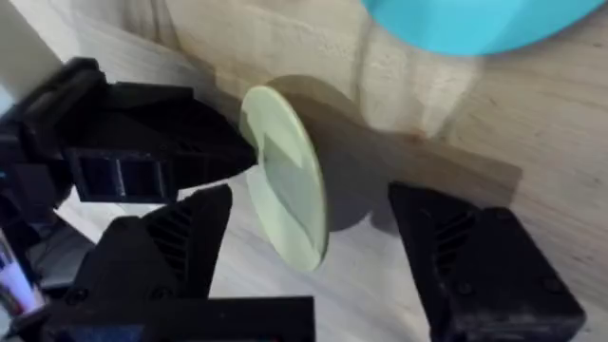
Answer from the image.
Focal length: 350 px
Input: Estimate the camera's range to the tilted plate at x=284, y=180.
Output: 20.8 cm.
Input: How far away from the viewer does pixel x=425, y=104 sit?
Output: 17.4 cm.
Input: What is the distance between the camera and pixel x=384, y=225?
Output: 22.1 cm.
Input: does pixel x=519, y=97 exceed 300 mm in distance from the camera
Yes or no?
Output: No.
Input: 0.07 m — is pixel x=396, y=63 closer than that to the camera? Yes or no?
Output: No.
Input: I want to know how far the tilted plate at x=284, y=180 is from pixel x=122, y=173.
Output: 9.0 cm.
